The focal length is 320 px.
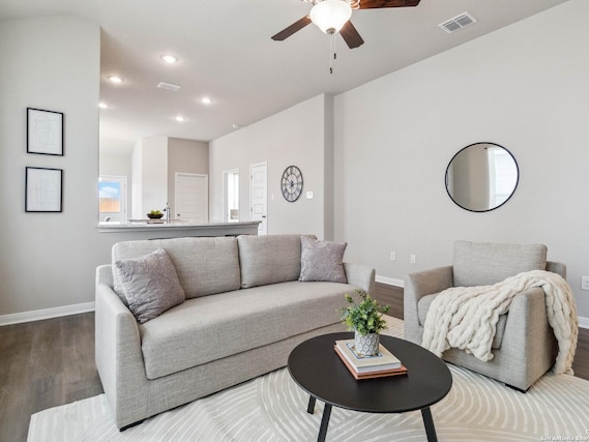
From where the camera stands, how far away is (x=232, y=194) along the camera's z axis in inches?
323

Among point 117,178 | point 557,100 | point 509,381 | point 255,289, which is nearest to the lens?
point 509,381

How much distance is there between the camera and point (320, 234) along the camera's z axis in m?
5.25

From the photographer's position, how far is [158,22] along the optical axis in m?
3.29

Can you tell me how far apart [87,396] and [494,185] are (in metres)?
3.96

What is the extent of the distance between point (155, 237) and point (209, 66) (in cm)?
235

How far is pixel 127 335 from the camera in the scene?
1525 mm

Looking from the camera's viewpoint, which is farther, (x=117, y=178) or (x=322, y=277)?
(x=117, y=178)

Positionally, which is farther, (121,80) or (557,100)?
(121,80)

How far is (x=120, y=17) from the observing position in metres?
3.23

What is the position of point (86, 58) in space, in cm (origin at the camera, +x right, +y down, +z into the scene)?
(-215, -168, 337)

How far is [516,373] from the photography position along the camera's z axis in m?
1.80

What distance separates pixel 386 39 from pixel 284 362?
3477 mm

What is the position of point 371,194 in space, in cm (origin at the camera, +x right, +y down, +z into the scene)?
(114, -40, 478)

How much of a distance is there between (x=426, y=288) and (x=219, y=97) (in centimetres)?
460

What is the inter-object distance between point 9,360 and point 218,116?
5.25 meters

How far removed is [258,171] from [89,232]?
3.95m

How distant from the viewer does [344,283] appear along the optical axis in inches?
108

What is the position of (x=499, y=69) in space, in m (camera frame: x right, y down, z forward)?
(2.18, -1.61, 3.41)

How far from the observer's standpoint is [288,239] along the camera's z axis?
9.66ft

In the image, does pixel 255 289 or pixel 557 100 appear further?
pixel 557 100

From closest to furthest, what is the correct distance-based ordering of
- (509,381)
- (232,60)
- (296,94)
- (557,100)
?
(509,381), (557,100), (232,60), (296,94)

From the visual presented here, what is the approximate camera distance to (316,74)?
449 cm
